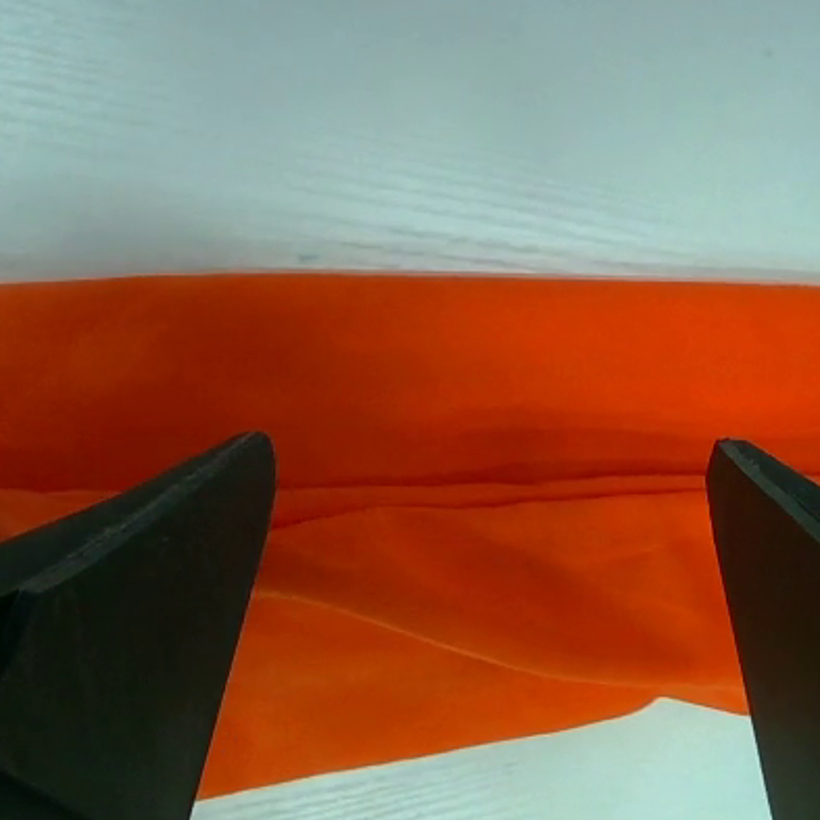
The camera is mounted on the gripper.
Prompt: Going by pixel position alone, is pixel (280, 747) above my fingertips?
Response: no

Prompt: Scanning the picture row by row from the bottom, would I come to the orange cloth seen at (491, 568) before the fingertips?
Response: yes

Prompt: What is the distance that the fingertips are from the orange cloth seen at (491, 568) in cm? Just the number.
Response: 7.9

